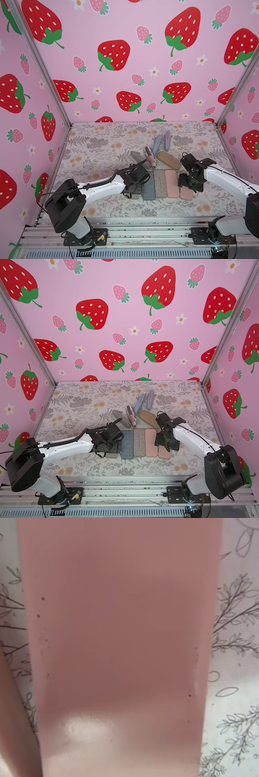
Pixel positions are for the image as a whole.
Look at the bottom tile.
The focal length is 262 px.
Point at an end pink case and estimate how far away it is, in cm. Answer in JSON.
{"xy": [119, 620], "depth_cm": 8.9}
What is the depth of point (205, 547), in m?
0.083
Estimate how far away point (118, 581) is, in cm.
8.6
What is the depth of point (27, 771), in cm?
12.4
